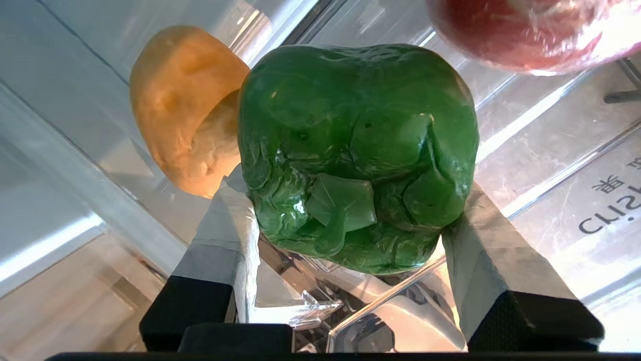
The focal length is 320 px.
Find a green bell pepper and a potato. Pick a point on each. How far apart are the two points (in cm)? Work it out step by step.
Green bell pepper: at (355, 150), depth ≈ 8.3 cm
Potato: at (188, 107), depth ≈ 13.9 cm
Gap in the image plane ≈ 7.1 cm
Depth gap = 13.9 - 8.3 = 5.6 cm
Total distance = √(gap in the image plane² + depth gap²) = √(7.1² + 5.6²) = 9.0 cm
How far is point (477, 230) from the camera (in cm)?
8.5
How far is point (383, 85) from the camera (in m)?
0.08
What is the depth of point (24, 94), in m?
0.15
